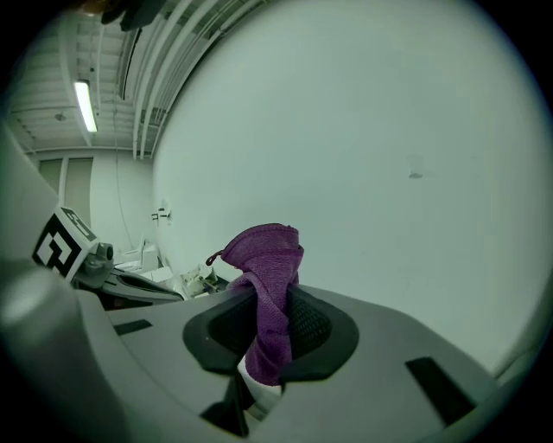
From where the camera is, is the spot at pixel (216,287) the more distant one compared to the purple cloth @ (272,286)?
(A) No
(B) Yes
(B) Yes
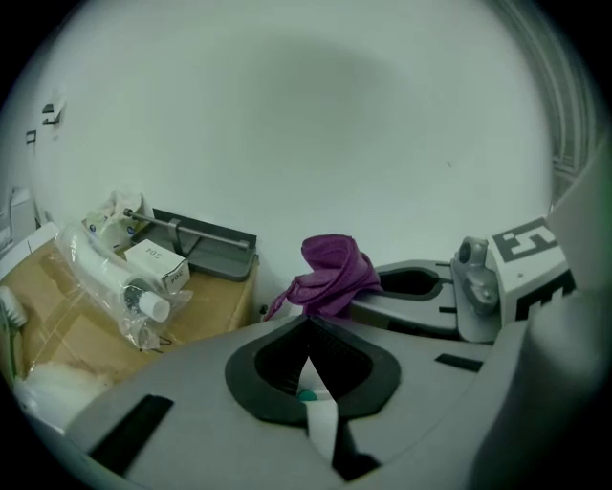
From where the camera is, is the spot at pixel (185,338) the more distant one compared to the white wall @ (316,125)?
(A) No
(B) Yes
(A) No
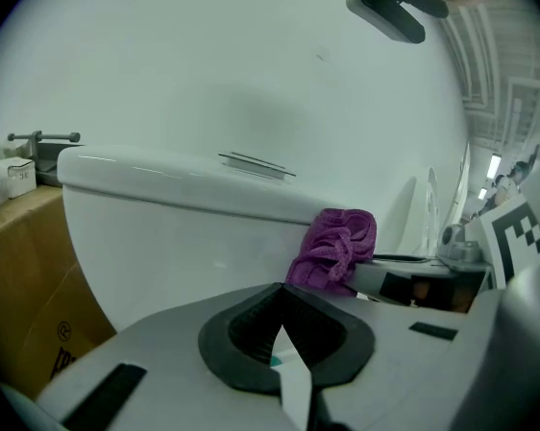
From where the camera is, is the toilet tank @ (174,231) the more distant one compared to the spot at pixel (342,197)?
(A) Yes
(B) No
(B) No
